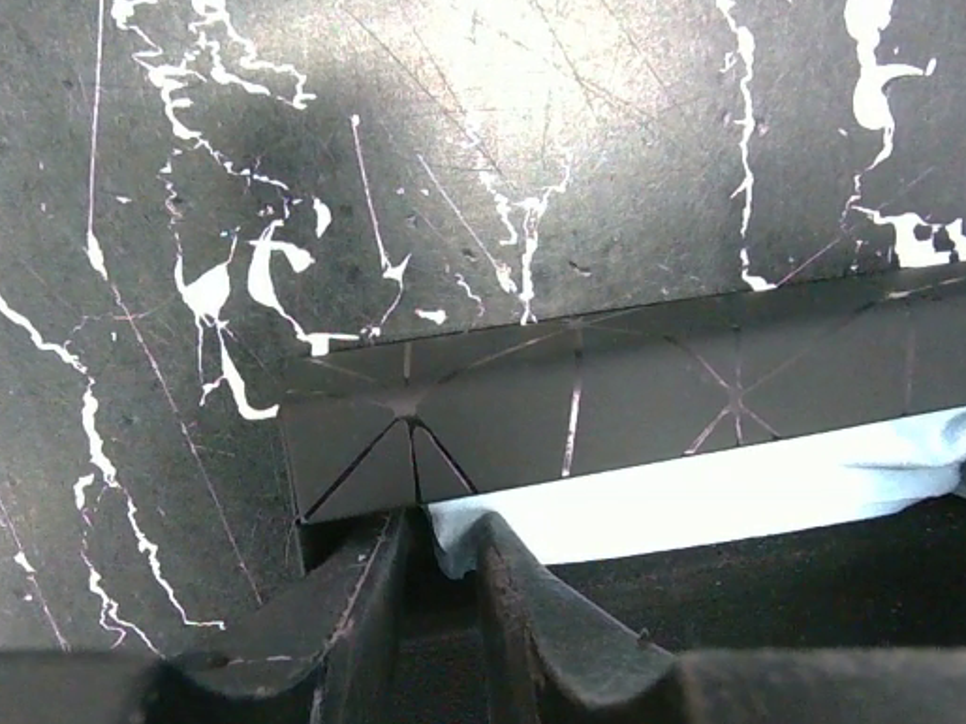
**Do I correct left or right to get aligned with the light blue cloth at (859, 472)?**
Right.

